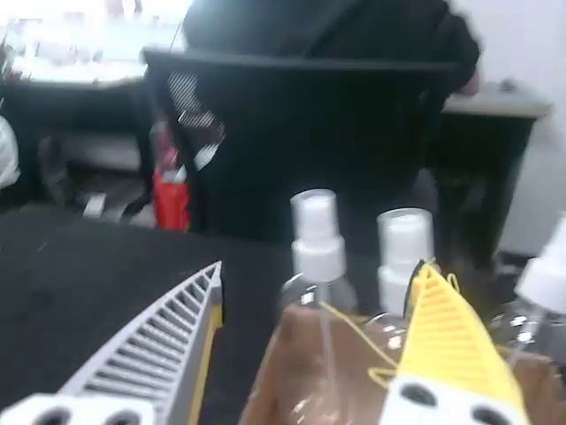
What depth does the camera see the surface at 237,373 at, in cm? ~33.4 centimetres.
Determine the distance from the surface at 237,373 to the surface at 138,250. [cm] ~28.9 centimetres.
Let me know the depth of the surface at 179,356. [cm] ~9.1 centimetres.
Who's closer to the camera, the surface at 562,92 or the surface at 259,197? The surface at 259,197.
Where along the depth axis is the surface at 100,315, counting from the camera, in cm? ~41.3 centimetres.
